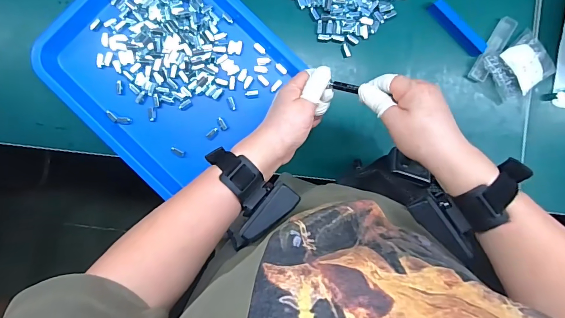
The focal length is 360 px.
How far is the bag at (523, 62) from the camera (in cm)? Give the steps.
Opposite edges: (493, 82), (546, 50)
Actual span ≈ 10.0 cm
Span in the image = √((546 − 493)² + (82 − 50)²) = 62 px
Depth = focal length × actual span ÷ span in the image = 360 × 10.0 ÷ 62 = 58.1 cm
